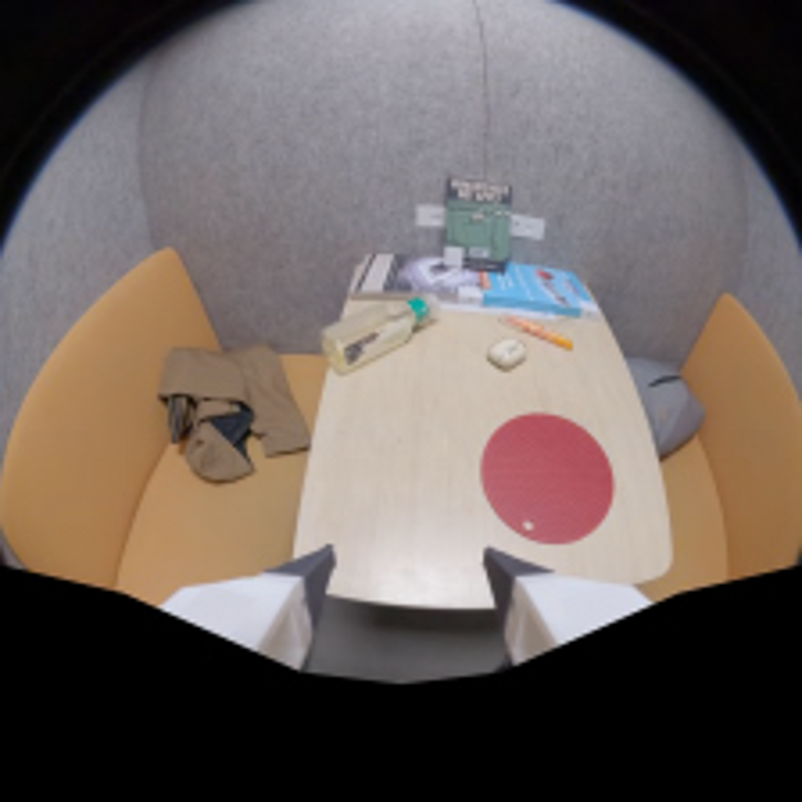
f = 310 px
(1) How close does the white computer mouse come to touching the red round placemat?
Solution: 91 millimetres
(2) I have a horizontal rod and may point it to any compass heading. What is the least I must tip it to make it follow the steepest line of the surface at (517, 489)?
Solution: 1 deg
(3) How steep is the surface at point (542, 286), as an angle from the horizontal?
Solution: 2 deg
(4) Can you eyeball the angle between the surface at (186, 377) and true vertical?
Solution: 67 deg
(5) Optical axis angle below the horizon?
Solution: 48 deg
